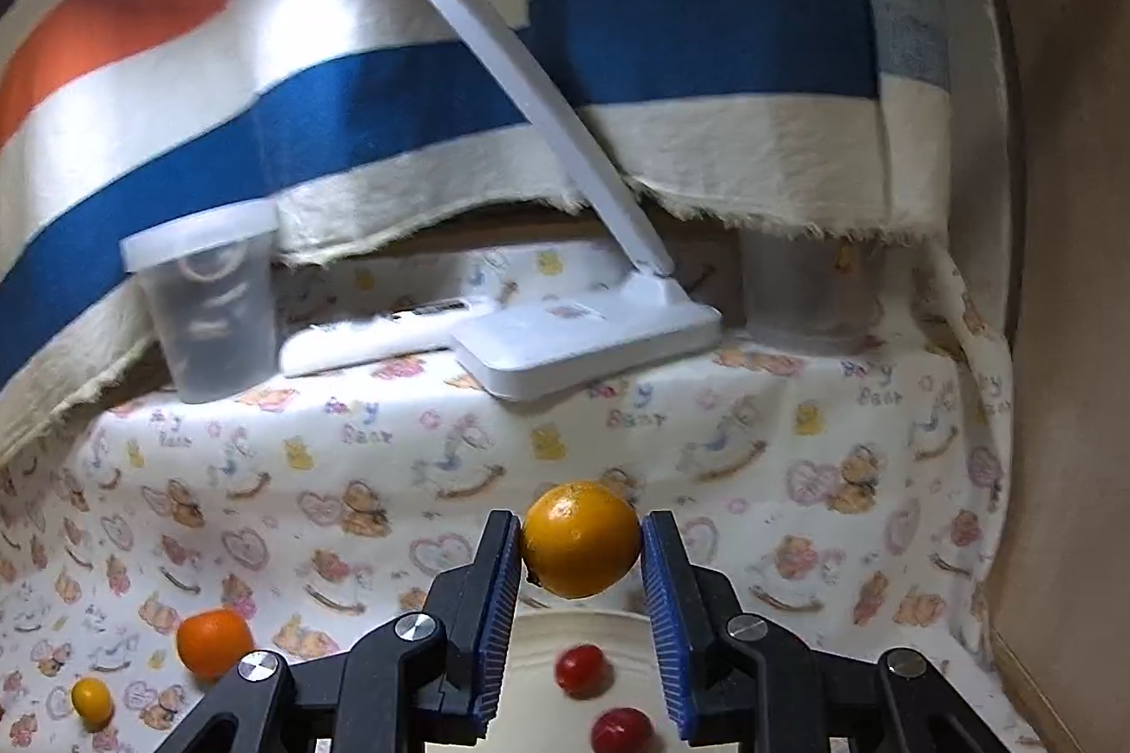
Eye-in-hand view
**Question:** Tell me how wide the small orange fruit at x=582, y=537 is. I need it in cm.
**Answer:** Around 2.7 cm

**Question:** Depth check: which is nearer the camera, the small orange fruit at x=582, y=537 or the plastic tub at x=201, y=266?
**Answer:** The small orange fruit

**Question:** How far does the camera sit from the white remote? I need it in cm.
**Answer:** Around 29.5 cm

